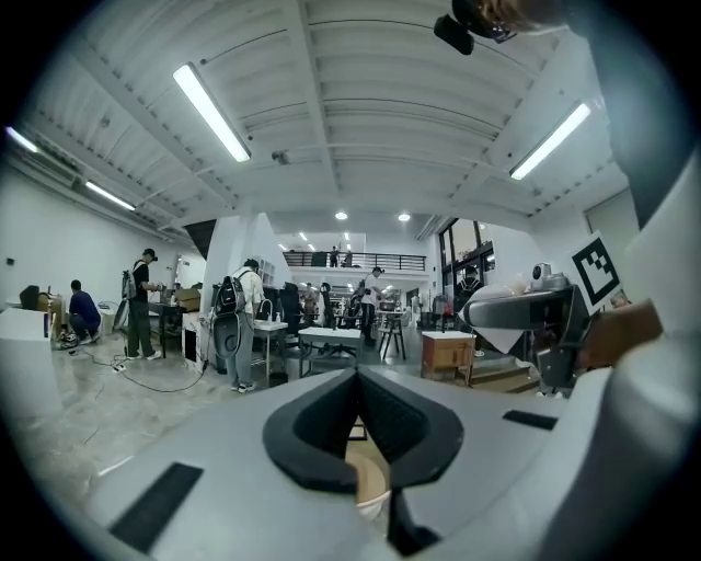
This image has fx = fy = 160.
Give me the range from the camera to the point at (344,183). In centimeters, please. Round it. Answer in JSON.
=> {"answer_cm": 227}
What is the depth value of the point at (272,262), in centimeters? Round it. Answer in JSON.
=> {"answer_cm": 453}
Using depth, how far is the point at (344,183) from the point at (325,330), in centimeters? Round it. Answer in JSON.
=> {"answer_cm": 213}
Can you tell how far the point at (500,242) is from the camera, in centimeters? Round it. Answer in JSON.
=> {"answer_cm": 321}
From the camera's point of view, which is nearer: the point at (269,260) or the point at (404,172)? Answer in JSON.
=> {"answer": "point at (404,172)"}
